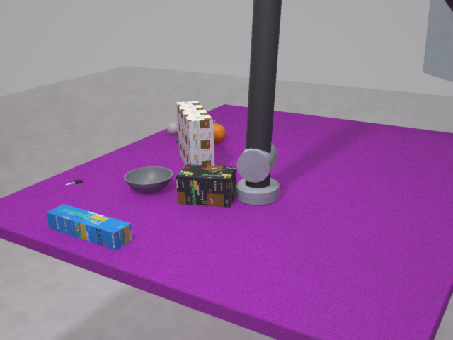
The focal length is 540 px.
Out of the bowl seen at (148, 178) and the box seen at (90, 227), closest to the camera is the box.
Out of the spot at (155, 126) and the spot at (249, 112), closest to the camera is the spot at (249, 112).
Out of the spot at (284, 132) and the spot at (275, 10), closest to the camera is the spot at (275, 10).
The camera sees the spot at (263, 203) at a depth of 46.8in.
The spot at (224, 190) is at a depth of 46.3in.
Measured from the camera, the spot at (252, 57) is 43.4in away.
